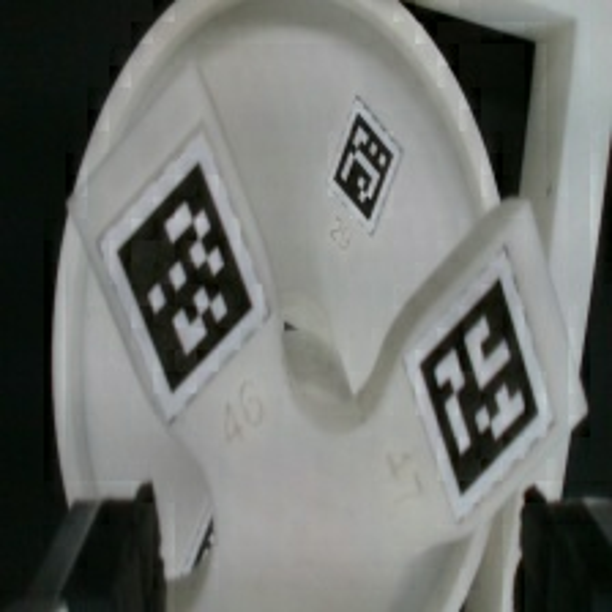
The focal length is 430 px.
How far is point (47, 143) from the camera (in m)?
0.19
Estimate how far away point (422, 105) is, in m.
0.20
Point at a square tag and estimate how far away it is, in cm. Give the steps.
Position in the image: (476, 378)
Edge pixels: (418, 404), (538, 368)
Apparent size = √((538 − 418)² + (404 − 368)²) = 125 px
Real size ≈ 2.7 cm
Depth = focal length × real size ÷ apparent size = 430 × 2.7 ÷ 125 = 9.3 cm
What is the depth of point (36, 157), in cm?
19.3
